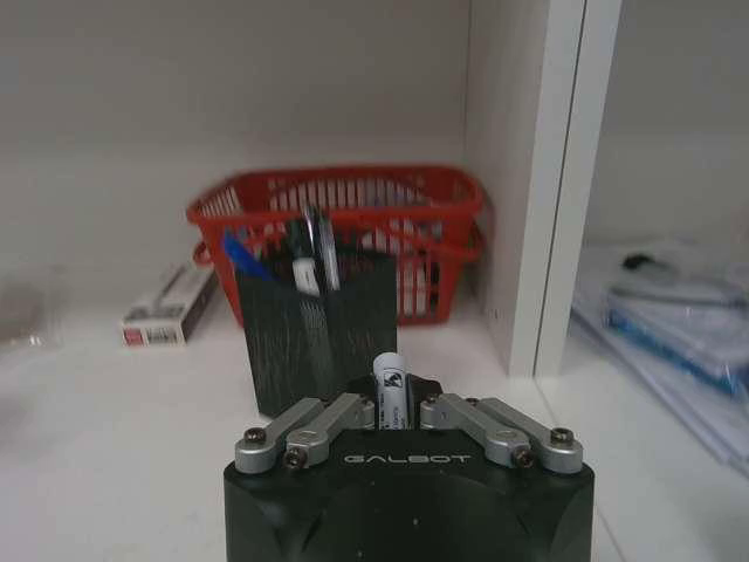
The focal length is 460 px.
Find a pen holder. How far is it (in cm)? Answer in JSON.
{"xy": [310, 344], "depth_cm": 25.5}
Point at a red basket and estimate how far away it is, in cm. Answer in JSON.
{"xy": [412, 213], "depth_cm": 34.3}
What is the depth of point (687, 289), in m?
0.354
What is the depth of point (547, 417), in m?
0.299
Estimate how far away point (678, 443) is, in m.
0.275
